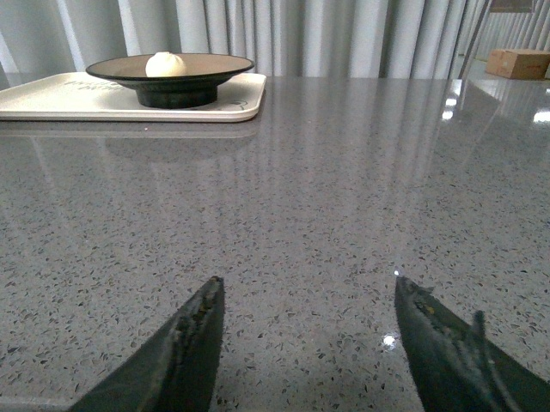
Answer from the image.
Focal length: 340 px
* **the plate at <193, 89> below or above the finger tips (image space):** Above.
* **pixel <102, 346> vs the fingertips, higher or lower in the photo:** Lower.
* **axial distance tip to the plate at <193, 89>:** 37.4 centimeters.
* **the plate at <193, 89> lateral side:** Left.
